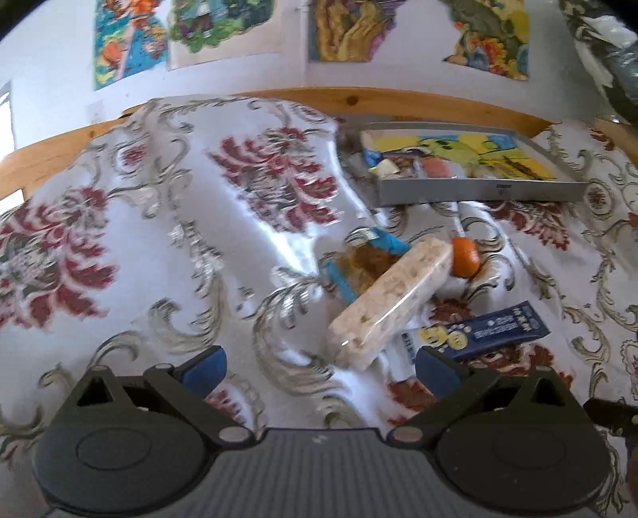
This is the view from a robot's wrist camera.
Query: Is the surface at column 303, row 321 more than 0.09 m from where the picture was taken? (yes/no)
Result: yes
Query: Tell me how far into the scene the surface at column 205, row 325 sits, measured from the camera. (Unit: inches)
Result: approximately 8 in
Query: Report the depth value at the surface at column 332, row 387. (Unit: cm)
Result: approximately 18 cm
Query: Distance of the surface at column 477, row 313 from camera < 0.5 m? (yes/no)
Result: yes
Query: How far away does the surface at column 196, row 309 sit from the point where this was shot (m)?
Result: approximately 0.22 m
